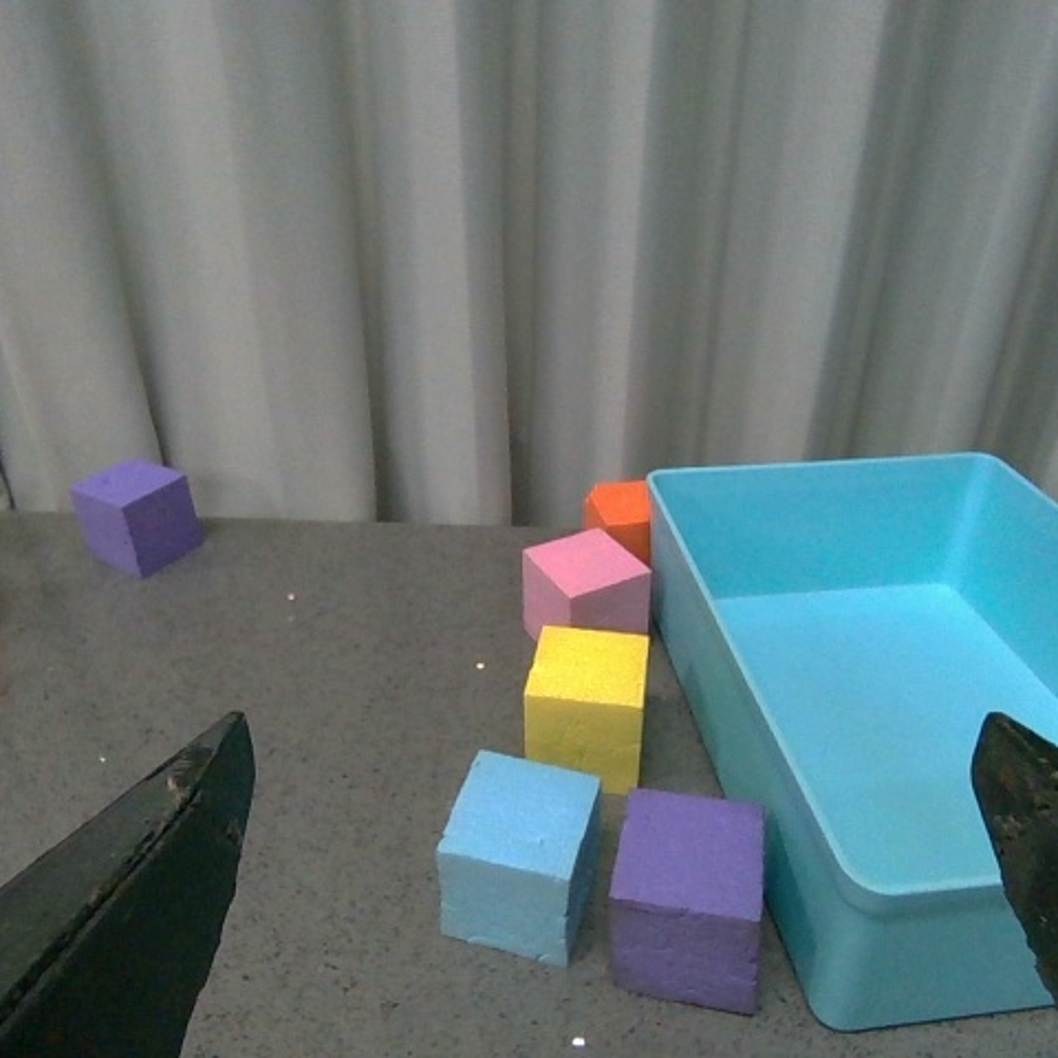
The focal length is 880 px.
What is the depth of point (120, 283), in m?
0.635
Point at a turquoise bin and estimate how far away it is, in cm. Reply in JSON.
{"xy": [854, 607], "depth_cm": 60.3}
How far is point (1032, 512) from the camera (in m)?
0.536
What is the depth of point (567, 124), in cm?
60.2
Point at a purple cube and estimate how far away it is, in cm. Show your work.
Location: (686, 882)
Endpoints: (680, 998), (690, 796)
Span in pixels = sqrt((690 - 680)^2 + (998 - 796)^2) = 202 px
True span ≈ 8.0 cm
Depth = focal length * true span / span in pixels = 880 * 8.0 / 202 = 34.9 cm
